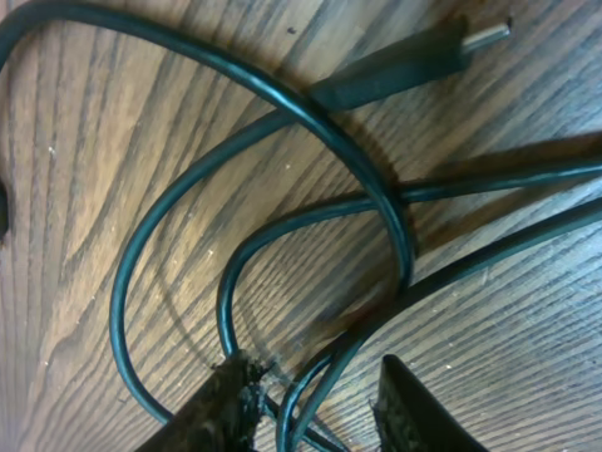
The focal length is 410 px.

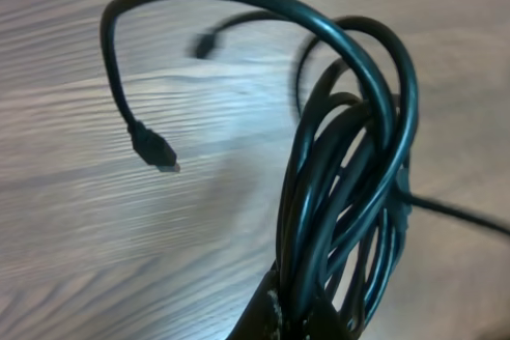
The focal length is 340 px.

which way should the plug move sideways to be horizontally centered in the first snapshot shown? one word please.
left
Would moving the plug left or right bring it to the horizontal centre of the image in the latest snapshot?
right
